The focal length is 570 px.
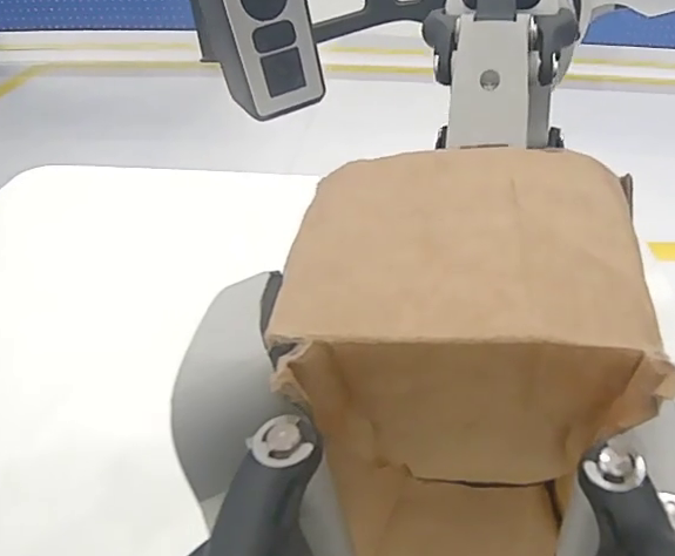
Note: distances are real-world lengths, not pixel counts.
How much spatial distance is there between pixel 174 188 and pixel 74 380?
245 mm

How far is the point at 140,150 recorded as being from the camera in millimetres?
2200

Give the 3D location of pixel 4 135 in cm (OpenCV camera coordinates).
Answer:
(-121.5, -52.0, 235.3)

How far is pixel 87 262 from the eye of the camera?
47.2cm

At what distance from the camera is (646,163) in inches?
77.71

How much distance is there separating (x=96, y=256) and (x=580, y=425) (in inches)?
17.61

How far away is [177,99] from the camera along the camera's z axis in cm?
260.7

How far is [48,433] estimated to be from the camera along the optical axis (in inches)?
13.19

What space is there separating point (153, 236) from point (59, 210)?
4.01 inches

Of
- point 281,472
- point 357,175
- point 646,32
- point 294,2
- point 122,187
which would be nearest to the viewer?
point 281,472

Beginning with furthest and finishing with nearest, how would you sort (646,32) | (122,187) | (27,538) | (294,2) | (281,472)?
(646,32), (122,187), (27,538), (294,2), (281,472)

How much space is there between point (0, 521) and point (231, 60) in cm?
24.2

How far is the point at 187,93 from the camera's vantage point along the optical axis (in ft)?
8.699

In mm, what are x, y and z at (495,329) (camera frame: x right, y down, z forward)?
(26, 8, 91)

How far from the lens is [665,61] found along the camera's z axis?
269.4cm

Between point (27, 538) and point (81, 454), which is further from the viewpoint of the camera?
point (81, 454)

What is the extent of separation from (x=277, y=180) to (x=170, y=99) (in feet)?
7.314

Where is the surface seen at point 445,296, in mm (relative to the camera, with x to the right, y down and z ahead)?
(19, 3, 98)

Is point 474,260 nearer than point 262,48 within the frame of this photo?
Yes

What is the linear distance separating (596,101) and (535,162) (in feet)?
9.150

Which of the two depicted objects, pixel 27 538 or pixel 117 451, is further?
pixel 117 451

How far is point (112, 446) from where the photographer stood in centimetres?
32.4

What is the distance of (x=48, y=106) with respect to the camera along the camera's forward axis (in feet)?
8.471
